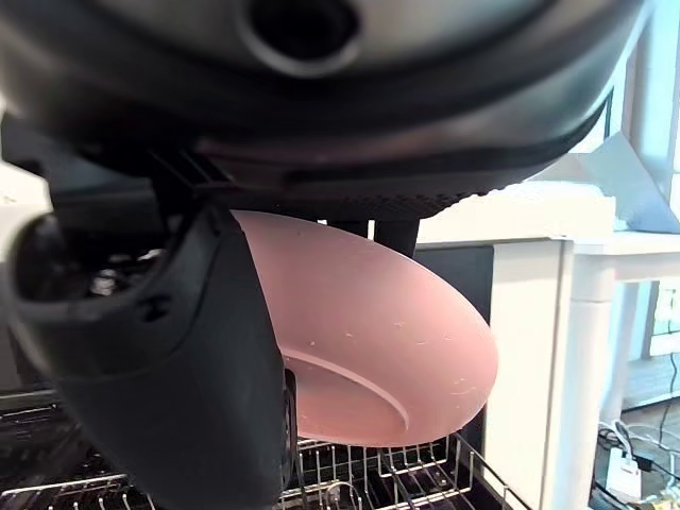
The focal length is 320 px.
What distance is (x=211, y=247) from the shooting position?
2.26 inches

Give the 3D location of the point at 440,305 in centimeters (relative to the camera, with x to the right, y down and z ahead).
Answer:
(3.1, 1.2, 10.0)

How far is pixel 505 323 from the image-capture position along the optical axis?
44.5 centimetres

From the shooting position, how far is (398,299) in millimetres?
97

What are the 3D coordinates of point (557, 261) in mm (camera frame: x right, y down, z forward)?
(307, -6, 454)

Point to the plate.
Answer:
(372, 352)

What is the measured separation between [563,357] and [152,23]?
2.002 feet

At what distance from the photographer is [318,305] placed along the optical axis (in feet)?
0.309

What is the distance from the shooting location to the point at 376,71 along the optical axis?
4.7cm

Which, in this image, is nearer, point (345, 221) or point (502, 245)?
point (345, 221)

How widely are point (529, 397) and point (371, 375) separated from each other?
0.509 meters

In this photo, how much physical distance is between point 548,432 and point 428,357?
58.6cm

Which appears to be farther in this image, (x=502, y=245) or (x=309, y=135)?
(x=502, y=245)

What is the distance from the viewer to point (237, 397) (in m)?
0.064

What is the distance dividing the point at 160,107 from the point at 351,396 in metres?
0.137

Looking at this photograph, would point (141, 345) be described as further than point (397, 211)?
No

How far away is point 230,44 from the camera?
0.142 feet

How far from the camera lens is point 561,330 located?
1.590 ft
